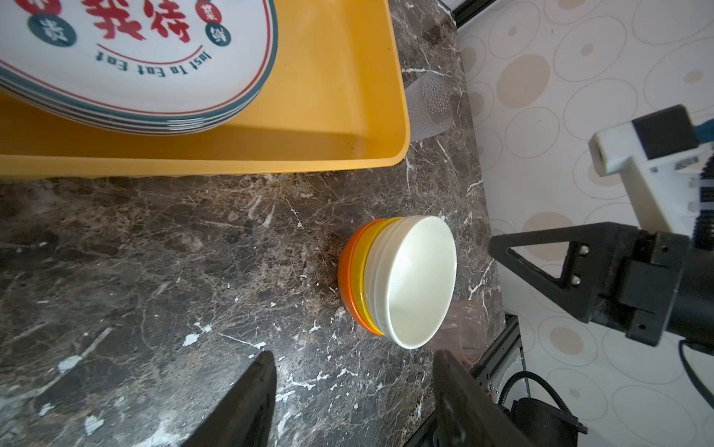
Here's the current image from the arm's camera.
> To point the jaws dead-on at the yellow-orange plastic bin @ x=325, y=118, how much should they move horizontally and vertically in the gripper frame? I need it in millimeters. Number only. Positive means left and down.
(29, -58)
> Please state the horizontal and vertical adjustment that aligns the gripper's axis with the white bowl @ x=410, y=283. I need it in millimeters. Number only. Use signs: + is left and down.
(-66, 92)
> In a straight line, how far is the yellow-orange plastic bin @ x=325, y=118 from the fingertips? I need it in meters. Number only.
0.270
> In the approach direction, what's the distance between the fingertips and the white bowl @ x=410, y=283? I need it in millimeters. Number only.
158
